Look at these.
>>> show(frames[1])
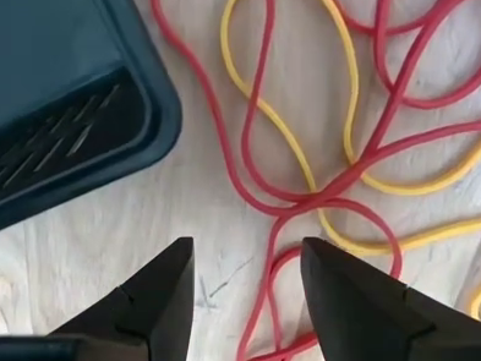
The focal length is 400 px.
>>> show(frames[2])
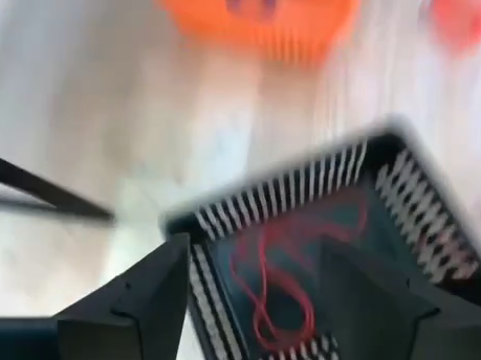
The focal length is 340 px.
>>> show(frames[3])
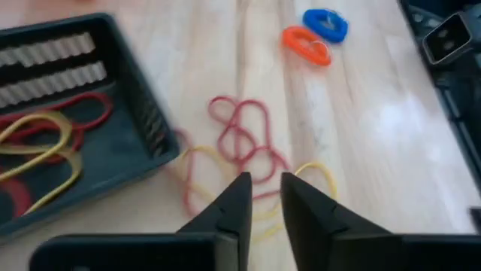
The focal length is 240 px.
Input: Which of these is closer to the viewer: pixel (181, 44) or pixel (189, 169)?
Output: pixel (189, 169)
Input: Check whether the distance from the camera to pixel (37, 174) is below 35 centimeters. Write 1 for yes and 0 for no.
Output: 1
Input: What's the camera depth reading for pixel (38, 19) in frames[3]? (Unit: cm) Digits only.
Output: 21.0
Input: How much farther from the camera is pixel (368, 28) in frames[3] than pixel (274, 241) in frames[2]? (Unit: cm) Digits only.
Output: 5.7
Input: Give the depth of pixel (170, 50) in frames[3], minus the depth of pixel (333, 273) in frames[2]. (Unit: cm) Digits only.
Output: 14.1
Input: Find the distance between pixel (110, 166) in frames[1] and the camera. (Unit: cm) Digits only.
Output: 7.1
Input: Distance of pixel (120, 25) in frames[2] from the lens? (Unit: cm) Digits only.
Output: 34.2
